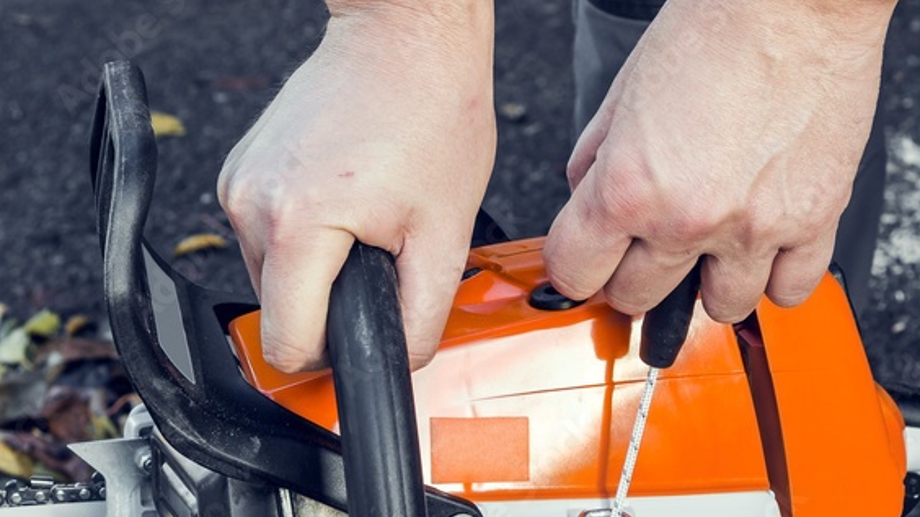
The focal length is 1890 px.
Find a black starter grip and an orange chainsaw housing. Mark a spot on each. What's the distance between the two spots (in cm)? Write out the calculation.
Black starter grip: pixel (669, 322), depth ≈ 69.8 cm
Orange chainsaw housing: pixel (695, 424), depth ≈ 72.2 cm
Offset across the image ≈ 4.1 cm
Depth offset = 72.2 - 69.8 = 2.4 cm
Straight-line distance = √(offset across the image² + depth offset²) = √(4.1² + 2.4²) = 4.8 cm
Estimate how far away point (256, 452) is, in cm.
66.0
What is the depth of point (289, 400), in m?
0.689
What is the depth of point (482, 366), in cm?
70.0
